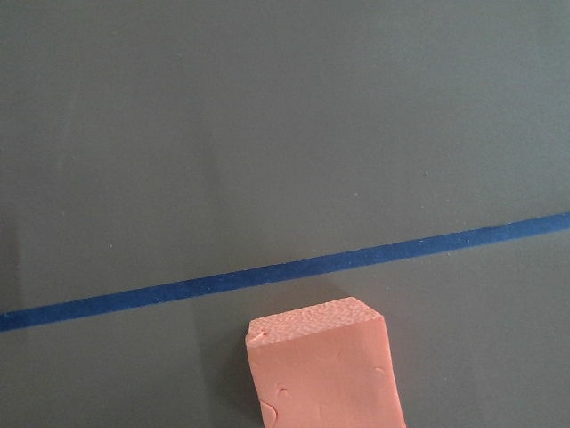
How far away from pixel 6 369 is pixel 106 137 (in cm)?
13.6

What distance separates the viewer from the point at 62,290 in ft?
0.737

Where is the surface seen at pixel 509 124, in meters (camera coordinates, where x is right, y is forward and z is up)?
(0.132, 0.243, 0.054)

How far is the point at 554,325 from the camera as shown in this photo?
0.773 ft

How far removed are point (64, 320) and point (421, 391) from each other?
200 mm

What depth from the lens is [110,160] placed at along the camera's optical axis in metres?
0.231

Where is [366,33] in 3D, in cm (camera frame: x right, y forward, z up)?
(4.8, 24.2, 10.7)

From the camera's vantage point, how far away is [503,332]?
23.4 cm

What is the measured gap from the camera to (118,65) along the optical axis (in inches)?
9.24

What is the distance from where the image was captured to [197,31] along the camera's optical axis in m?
0.238

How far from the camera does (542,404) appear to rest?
0.760 feet

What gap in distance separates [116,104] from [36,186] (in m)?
0.063

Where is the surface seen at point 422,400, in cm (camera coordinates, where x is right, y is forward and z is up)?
(7.6, 22.9, -10.3)

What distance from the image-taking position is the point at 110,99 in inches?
9.18

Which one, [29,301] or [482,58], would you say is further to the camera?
[482,58]

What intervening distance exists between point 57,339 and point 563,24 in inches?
13.58

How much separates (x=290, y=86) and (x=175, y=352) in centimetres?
16.2

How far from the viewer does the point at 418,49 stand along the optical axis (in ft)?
0.798

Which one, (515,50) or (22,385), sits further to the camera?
(515,50)

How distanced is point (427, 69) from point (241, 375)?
20.5 cm
